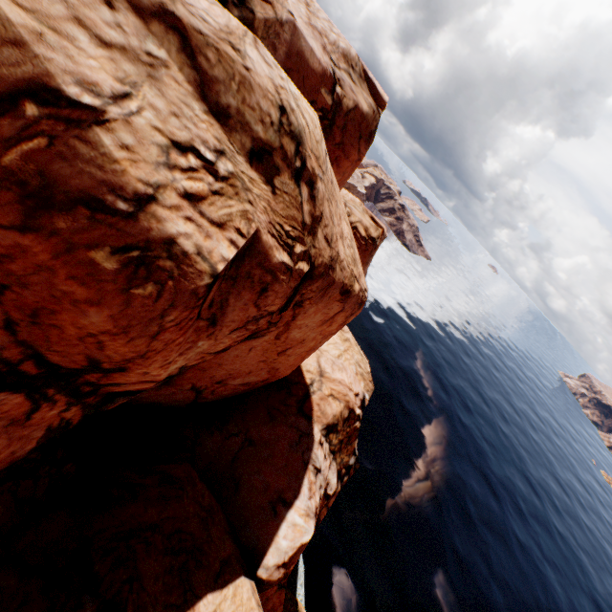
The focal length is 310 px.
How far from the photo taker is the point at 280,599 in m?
20.1

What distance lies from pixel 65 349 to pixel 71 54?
14.3ft

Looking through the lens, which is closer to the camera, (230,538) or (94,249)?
(94,249)

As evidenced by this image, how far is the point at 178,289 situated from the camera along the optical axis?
17.1ft

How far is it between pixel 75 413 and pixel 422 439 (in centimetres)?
5360

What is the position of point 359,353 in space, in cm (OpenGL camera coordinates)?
(408, -364, -2353)

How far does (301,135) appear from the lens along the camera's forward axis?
8570mm

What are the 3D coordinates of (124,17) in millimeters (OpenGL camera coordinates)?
(-3037, 4832, -5129)

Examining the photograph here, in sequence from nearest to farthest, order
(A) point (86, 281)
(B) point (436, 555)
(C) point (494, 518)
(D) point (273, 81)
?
(A) point (86, 281), (D) point (273, 81), (B) point (436, 555), (C) point (494, 518)

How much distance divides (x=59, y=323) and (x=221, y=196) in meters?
3.51

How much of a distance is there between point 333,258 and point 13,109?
871cm

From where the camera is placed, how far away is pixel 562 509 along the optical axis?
69375mm

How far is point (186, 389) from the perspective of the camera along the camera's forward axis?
494 inches

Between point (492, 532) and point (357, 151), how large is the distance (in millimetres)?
59588

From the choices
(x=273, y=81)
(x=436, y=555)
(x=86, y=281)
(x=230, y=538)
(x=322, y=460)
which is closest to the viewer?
(x=86, y=281)

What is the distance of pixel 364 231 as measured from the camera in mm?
33969

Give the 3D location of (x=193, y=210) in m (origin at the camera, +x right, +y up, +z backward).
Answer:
(-2.02, 1.71, -5.50)

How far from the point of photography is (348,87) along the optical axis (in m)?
14.8

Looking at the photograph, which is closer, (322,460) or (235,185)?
(235,185)

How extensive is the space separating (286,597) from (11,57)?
3095 centimetres

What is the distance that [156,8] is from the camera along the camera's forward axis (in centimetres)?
556

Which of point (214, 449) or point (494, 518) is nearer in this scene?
point (214, 449)

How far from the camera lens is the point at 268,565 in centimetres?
1313
